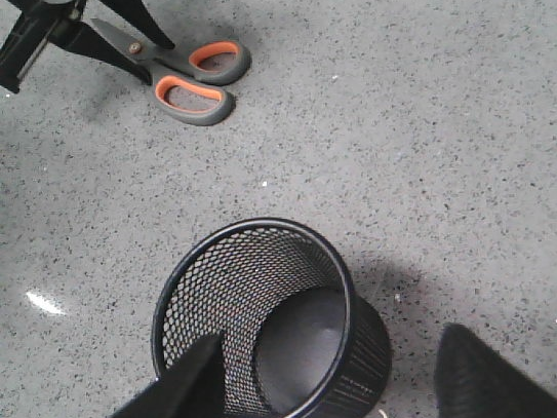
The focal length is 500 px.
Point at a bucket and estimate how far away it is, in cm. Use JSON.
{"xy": [364, 374], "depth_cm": 23.1}
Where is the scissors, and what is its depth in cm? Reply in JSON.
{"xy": [190, 81], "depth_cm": 39.4}
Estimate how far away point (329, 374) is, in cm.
18.6
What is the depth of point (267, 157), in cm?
35.7
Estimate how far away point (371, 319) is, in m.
0.264
